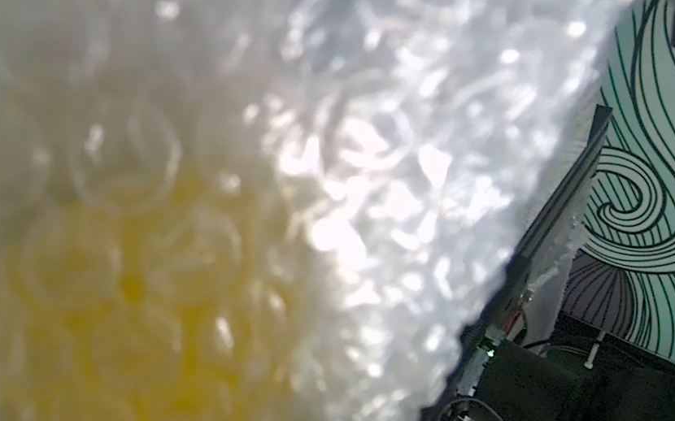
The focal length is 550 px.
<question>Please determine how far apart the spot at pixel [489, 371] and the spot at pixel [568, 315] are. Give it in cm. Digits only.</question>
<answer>40.5</answer>
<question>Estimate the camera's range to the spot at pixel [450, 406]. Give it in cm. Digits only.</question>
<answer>43.0</answer>
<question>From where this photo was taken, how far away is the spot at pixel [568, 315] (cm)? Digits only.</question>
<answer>81.5</answer>
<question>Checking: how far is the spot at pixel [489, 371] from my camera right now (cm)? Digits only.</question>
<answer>44.7</answer>
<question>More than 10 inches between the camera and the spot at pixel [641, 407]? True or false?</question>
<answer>true</answer>
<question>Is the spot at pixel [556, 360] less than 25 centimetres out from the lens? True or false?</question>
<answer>false</answer>
